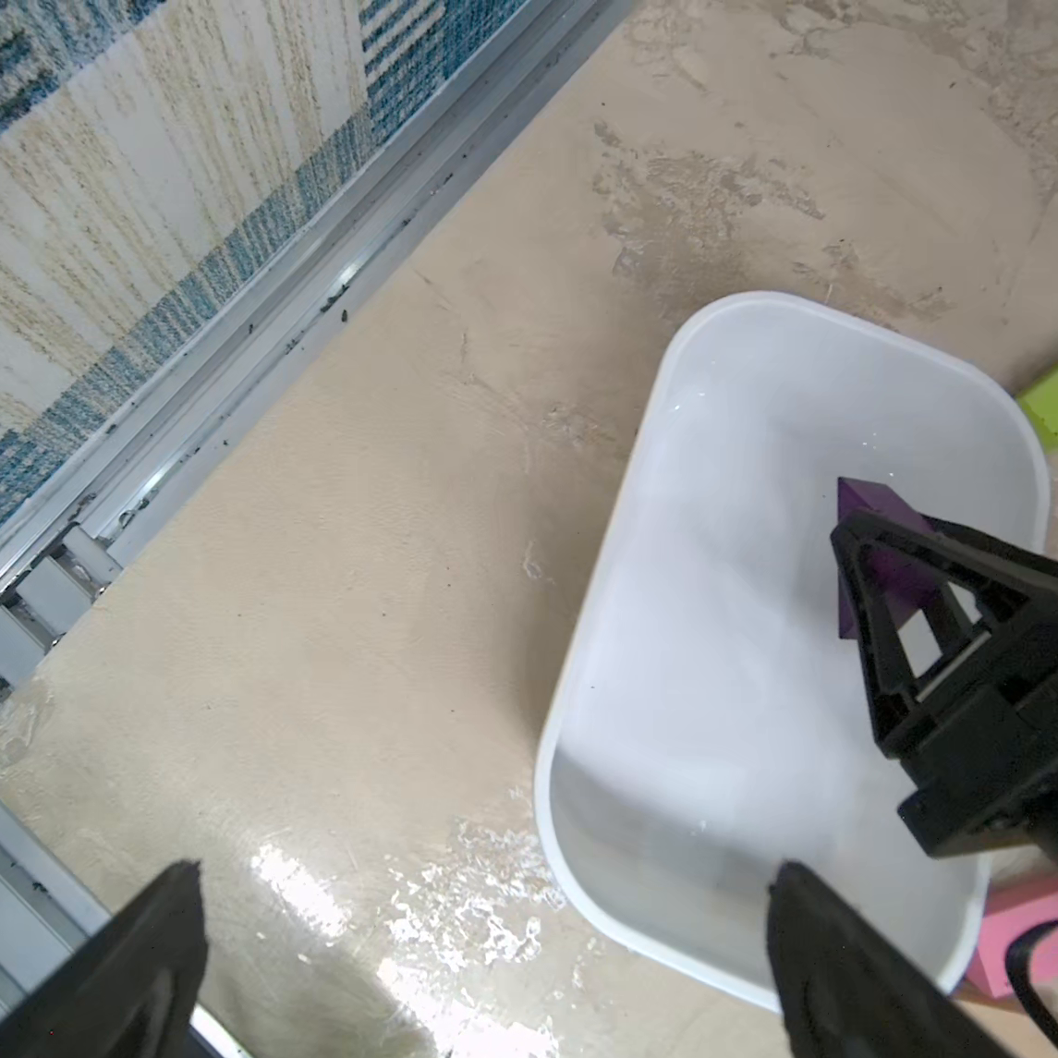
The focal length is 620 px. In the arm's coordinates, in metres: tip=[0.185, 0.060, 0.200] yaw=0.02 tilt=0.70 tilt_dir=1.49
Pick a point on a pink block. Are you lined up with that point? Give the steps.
Pink block: pixel (1033, 903)
Where the gripper would land, going straight down: (457, 757)
Offset right in the picture ≈ 0.245 m
Offset up in the picture ≈ -0.058 m
Picture right, in the arm's axes = (cos(yaw), sin(yaw)) = (cos(0.02), sin(0.02)) = (1.000, 0.020)
Picture up, in the arm's axes = (-sin(yaw), cos(yaw)) = (-0.020, 1.000)
Move = offset right × picture right + offset up × picture up = 0.245 × (1.000, 0.020) + (-0.058) × (-0.020, 1.000) = (0.246, -0.053) m
New position = tip + move = (0.185, 0.060) + (0.246, -0.053) = (0.431, 0.007) m
Length of the move = √(0.246² + (-0.053)²) = 0.252 m
Lined up (within 0.02 m)? 0.252 ≥ 0.02, so no
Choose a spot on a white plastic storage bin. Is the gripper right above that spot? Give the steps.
White plastic storage bin: pixel (713, 768)
Where the gripper would land, going straight down: (457, 757)
Offset right in the picture ≈ 0.116 m
Offset up in the picture ≈ -0.006 m
Picture right, in the arm's axes = (cos(yaw), sin(yaw)) = (cos(0.02), sin(0.02)) = (1.000, 0.020)
Picture up, in the arm's axes = (-sin(yaw), cos(yaw)) = (-0.020, 1.000)
Move = offset right × picture right + offset up × picture up = 0.116 × (1.000, 0.020) + (-0.006) × (-0.020, 1.000) = (0.116, -0.004) m
New position = tip + move = (0.185, 0.060) + (0.116, -0.004) = (0.301, 0.056) m
Length of the move = √(0.116² + (-0.004)²) = 0.116 m
Lined up (within 0.02 m)? 0.116 ≥ 0.02, so no
